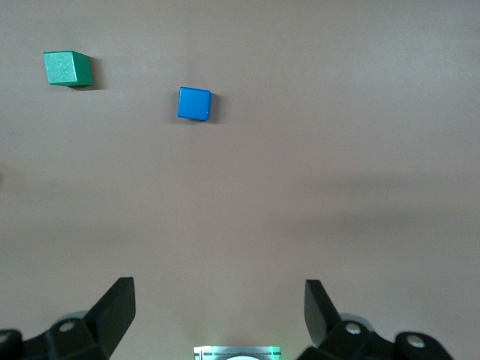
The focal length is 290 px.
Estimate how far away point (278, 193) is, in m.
0.568
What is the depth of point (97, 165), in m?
0.556
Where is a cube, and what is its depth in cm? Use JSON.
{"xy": [67, 67], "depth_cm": 46.9}
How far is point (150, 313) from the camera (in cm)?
63.3
